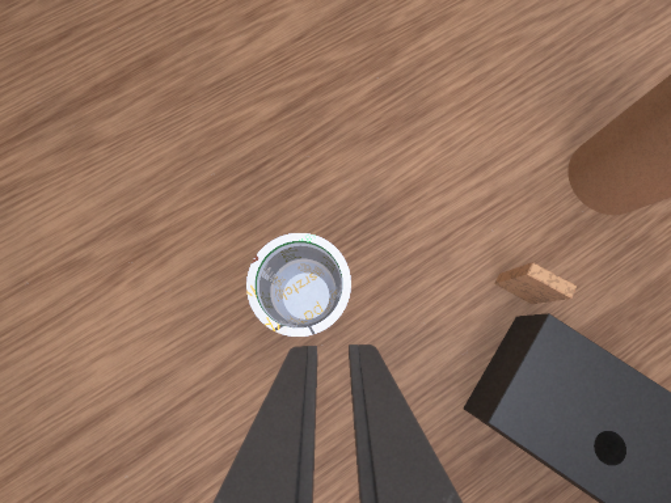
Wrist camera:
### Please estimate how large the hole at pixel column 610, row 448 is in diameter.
roughly 2 cm

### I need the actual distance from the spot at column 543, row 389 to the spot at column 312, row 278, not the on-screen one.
roughly 16 cm

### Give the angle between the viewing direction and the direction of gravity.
roughly 12°

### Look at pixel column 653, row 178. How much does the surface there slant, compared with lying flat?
roughly 89°

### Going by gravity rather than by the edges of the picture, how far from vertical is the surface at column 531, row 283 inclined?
roughly 1°

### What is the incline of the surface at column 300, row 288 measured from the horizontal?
roughly 0°

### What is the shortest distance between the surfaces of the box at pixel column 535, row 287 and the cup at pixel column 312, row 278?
roughly 11 cm

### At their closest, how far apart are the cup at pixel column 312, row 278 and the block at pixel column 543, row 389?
roughly 11 cm

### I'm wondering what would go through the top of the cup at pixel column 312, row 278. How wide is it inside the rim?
roughly 5 cm

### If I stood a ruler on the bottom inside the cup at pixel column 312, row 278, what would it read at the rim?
roughly 7 cm

